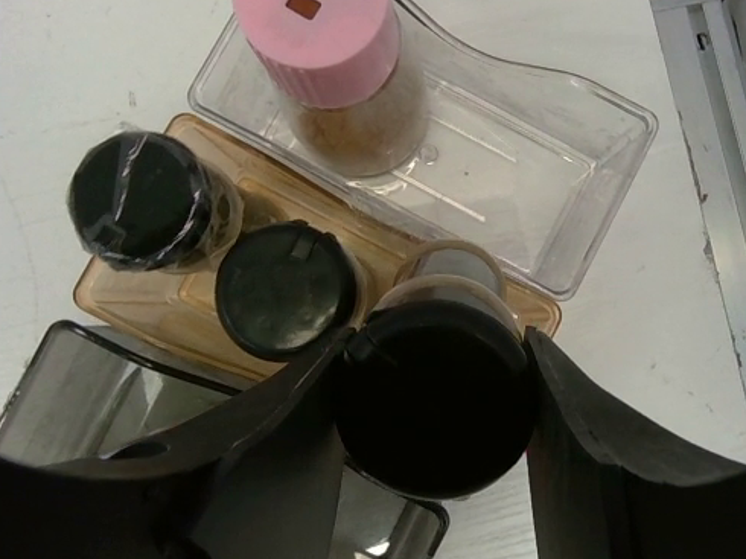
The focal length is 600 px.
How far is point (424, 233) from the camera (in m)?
0.240
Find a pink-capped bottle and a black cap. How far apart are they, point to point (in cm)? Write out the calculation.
Pink-capped bottle: at (314, 3), depth ≈ 17.5 cm
Black cap: at (286, 288), depth ≈ 17.2 cm
Offset across the image ≈ 8.4 cm
Depth offset = 17.5 - 17.2 = 0.3 cm
Distance = √(offset across the image² + depth offset²) = √(8.4² + 0.3²) = 8.4 cm
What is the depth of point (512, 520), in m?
0.278
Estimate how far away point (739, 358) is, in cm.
28.9
